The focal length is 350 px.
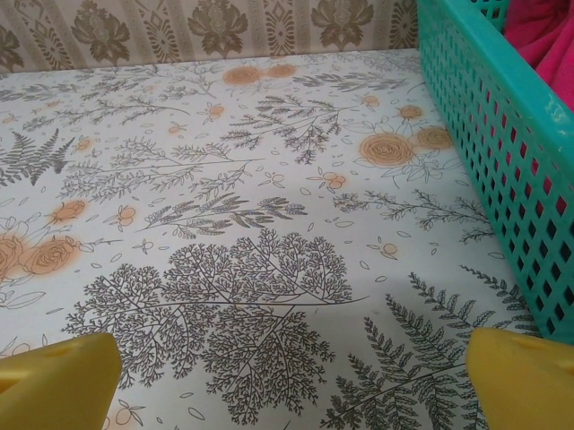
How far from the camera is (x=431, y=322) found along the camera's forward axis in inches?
6.83

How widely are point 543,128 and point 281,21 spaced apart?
360 millimetres

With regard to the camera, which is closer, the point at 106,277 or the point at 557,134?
the point at 557,134

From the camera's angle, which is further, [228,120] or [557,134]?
[228,120]

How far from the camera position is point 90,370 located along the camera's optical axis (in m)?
0.081

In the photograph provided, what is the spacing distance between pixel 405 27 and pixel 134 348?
413mm

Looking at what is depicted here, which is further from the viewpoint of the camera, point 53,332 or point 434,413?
point 53,332

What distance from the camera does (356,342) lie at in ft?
0.558

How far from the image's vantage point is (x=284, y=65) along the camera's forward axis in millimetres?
367

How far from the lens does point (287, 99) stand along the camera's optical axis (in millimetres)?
322

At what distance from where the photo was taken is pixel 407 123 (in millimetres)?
285

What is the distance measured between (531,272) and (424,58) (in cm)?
21.2

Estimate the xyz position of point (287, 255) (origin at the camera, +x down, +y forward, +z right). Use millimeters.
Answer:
(24, 207, -1)

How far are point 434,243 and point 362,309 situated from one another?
0.203ft

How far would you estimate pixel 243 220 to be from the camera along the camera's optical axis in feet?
0.749

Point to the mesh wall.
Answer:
[489,143]

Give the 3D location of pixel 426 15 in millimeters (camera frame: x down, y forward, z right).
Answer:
(-152, 264, 104)

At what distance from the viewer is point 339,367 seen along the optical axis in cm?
16.3
